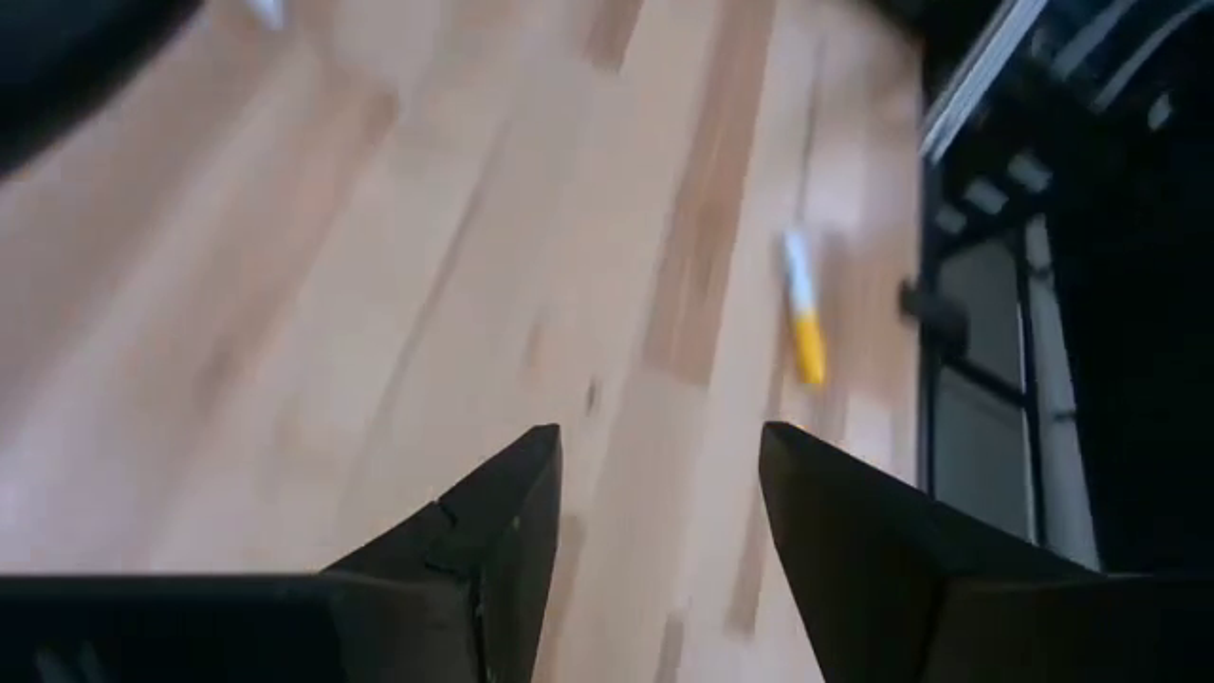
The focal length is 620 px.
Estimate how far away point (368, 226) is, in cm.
24.1
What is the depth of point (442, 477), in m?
0.23
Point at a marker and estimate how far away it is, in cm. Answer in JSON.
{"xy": [803, 302], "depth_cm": 32.7}
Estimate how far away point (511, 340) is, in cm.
25.4
